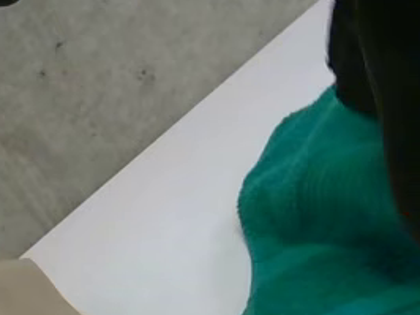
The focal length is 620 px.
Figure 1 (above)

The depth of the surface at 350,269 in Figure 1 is 355 mm.
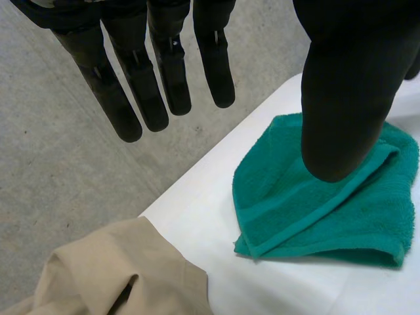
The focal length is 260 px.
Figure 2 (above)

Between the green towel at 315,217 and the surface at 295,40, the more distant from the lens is the surface at 295,40.
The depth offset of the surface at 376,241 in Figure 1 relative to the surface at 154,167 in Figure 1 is -343 mm.
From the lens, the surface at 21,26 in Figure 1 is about 679 mm away.
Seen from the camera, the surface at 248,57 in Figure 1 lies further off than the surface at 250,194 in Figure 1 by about 412 mm.
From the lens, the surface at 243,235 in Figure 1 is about 471 mm away.
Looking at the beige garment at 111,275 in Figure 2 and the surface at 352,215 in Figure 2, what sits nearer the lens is the beige garment at 111,275 in Figure 2.
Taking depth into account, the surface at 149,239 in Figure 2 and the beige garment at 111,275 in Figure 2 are 135 mm apart.
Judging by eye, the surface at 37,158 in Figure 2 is 558 mm from the camera.
